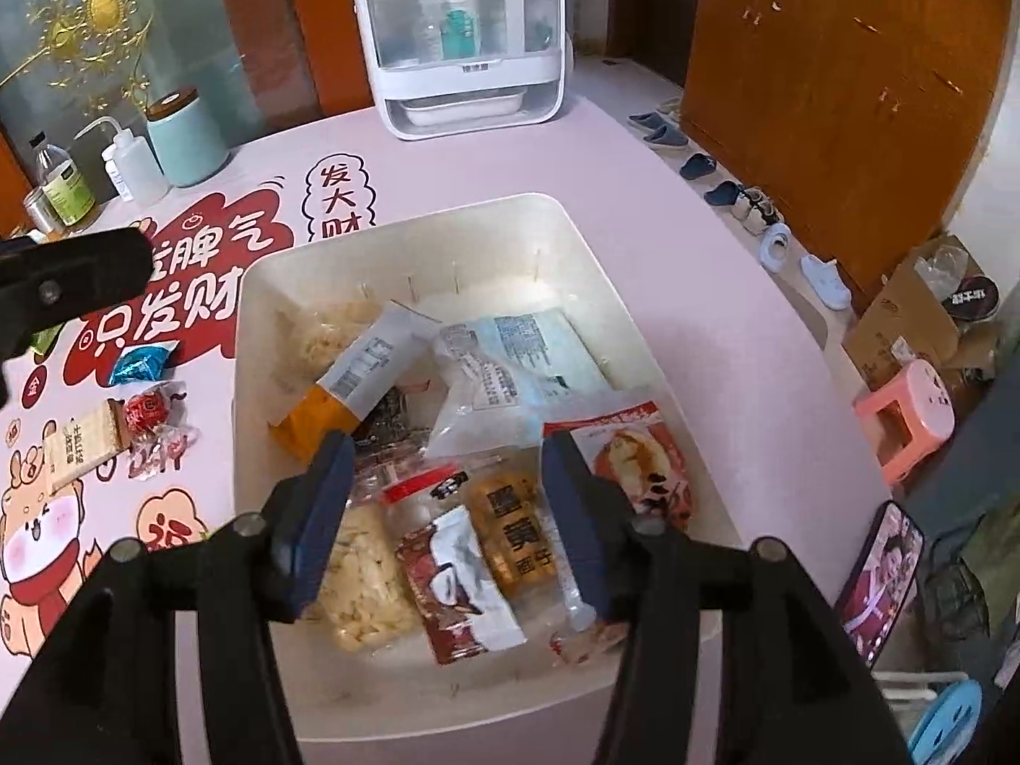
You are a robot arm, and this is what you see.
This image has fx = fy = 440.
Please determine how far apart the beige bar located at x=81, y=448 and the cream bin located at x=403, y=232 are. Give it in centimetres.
About 36.6 cm apart.
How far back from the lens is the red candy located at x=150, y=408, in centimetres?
It's about 30.7 cm away.
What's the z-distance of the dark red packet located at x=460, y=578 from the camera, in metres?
It's roughly 0.196 m from the lens.
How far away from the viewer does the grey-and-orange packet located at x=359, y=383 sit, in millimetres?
Maybe 274 mm.
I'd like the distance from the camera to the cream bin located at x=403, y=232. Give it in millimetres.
About 324 mm from the camera.
